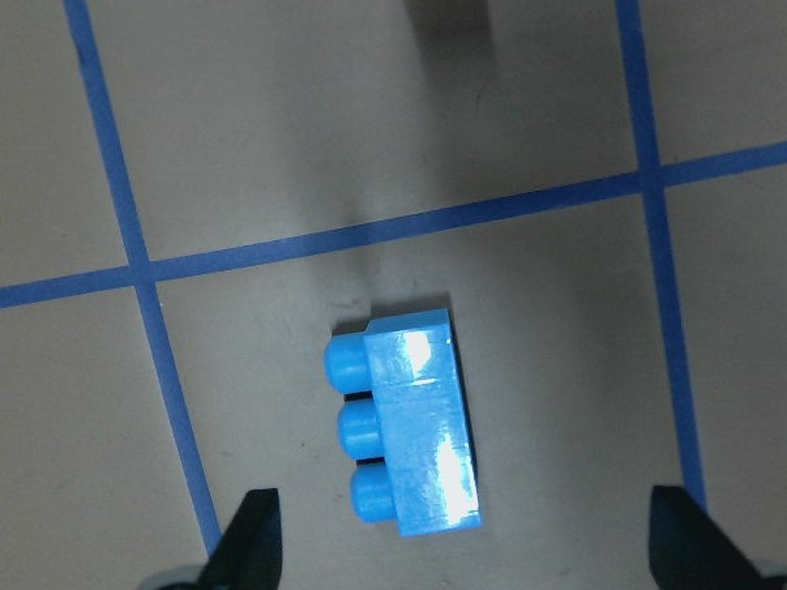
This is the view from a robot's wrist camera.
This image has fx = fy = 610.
L/R of the blue block at x=411, y=434 w.r.t. gripper - Left.
the blue block at x=411, y=434 distance to camera - 10.2 inches.
